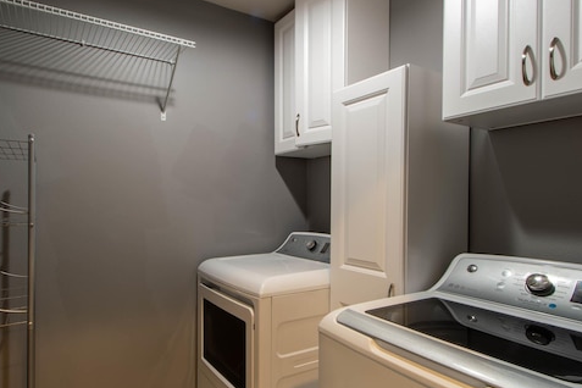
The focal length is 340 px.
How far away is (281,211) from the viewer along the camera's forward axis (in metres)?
2.36

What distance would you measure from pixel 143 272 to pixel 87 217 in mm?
421

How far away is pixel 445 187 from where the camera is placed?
4.97 feet

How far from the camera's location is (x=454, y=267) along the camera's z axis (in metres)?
1.43

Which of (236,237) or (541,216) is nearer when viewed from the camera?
(541,216)

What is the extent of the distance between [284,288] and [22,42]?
1726mm

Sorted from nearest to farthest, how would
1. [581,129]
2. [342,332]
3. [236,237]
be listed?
[342,332] < [581,129] < [236,237]

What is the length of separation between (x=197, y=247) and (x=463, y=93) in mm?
1523

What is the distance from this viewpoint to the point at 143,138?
1.85 metres

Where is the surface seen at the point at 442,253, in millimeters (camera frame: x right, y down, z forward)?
(623, 252, 1489)

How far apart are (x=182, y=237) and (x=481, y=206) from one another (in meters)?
1.53

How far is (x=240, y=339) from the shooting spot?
1.52 meters

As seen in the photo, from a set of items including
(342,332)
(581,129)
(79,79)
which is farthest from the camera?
(79,79)

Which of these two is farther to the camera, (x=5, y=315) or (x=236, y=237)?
(x=236, y=237)

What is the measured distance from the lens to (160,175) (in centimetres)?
190

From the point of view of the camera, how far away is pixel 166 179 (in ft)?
6.28

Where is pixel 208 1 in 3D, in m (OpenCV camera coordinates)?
(-0.52, -1.17, 2.09)

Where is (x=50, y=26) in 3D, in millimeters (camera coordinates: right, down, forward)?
(-1226, -851, 1644)

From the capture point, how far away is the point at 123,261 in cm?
175

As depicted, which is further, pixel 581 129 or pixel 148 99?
pixel 148 99

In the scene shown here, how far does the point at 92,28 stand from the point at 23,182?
88 centimetres

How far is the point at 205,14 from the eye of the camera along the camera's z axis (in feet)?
6.84

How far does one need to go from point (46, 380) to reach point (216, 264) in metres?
1.00
